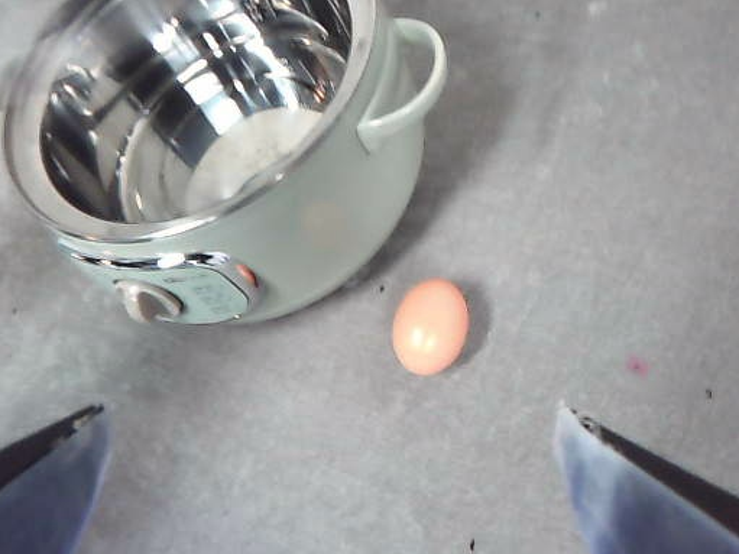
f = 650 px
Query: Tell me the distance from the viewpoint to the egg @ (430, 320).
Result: 36.5 centimeters
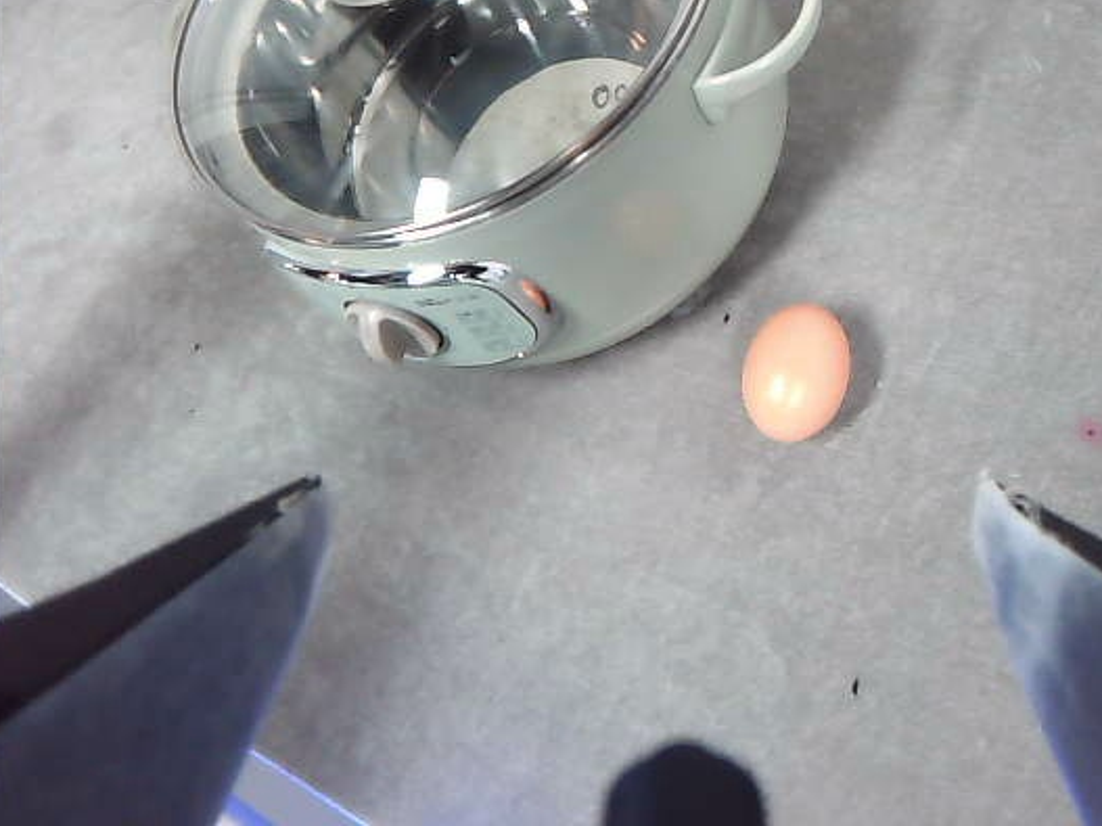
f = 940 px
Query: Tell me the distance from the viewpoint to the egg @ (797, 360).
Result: 36.9 centimeters
